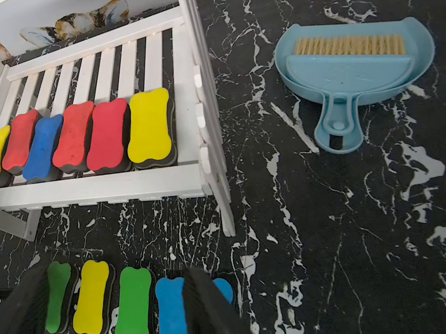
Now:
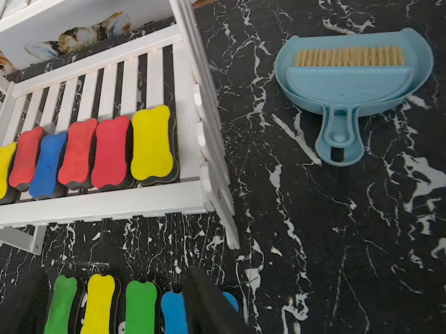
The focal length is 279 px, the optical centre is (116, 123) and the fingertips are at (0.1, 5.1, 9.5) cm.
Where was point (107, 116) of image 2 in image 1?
[104, 99]
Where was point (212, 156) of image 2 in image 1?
[211, 139]
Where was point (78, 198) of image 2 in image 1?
[73, 182]
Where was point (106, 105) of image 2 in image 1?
[103, 88]
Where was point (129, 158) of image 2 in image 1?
[126, 140]
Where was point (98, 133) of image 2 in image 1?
[95, 116]
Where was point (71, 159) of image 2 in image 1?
[66, 142]
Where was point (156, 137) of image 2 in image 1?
[154, 120]
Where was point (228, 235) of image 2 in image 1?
[224, 222]
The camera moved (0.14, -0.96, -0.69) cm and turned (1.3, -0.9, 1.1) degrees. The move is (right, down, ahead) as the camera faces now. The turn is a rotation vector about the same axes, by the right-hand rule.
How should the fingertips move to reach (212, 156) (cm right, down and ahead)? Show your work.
Match in image 1: (211, 139)
Lens distortion: small, but non-square pixels can throw off triangulation
Depth ≈ 24.2 cm
Right of the camera ≈ 8.4 cm
Down from the camera ≈ 2.7 cm
From the fingertips = (right, down, depth) − fingertips = (8.4, 2.7, 24.2) − (0.1, 5.1, 9.5) = (8.3, -2.4, 14.7) cm
If I closed now, would that point be between the fingertips? no
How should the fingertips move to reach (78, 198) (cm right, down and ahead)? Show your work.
Match in image 1: (73, 182)
Lens distortion: small
Without the rotation = (73, 182) rotated by (-1.3, 0.9, -1.1) degrees = (78, 189)
Parallax in y = 189 − 198 = -9 px, too small to triangulate
Depth ≈ 26.8 cm
Right of the camera ≈ -3.6 cm
Down from the camera ≈ 6.8 cm
From the fingertips = (right, down, depth) − fingertips = (-3.6, 6.8, 26.8) − (0.1, 5.1, 9.5) = (-3.7, 1.7, 17.3) cm
If I closed now, would that point be between the fingertips? no
